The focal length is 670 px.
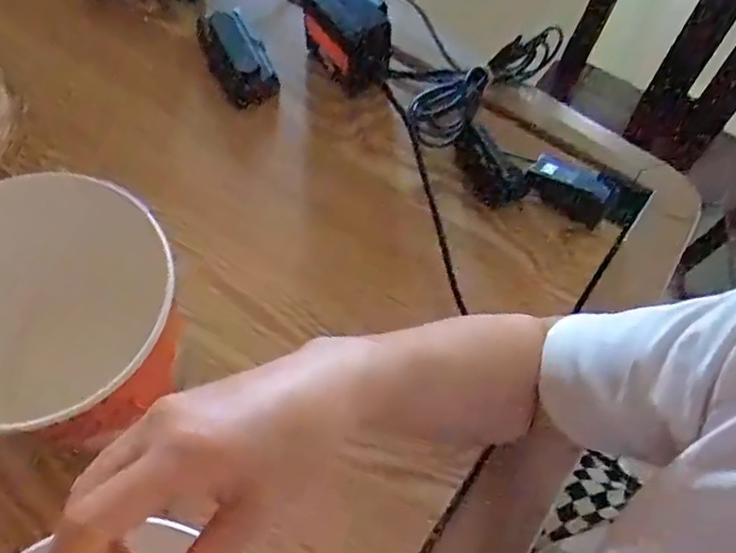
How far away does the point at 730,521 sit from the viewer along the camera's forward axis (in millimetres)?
290

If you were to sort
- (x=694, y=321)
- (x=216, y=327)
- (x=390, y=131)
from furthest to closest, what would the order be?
(x=390, y=131) → (x=216, y=327) → (x=694, y=321)

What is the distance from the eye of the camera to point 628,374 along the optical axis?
356mm

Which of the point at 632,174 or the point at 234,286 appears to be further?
the point at 632,174

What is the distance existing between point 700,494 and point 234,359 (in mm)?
347

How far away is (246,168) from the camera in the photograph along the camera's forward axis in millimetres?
603

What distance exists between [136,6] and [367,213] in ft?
1.072

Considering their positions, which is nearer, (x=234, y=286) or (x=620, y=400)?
(x=620, y=400)

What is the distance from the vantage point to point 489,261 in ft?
1.910

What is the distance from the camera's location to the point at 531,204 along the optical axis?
1.888 ft

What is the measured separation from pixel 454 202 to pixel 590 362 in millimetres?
241

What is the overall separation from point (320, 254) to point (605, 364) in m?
0.271

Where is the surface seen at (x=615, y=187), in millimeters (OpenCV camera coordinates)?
(211, -75, 572)

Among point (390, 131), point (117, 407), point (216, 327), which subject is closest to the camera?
point (117, 407)

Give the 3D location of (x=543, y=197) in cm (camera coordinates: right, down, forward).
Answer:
(15.0, -6.7, 57.4)

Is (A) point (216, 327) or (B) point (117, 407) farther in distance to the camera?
(A) point (216, 327)

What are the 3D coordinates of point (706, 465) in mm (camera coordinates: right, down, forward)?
(153, 85, 304)

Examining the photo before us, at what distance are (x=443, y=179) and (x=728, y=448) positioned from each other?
0.346 metres

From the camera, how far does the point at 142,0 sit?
0.670 metres

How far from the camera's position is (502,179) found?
0.577m

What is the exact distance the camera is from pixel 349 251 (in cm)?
57.0

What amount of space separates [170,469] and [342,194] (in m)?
0.374

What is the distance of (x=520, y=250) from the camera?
57.6cm
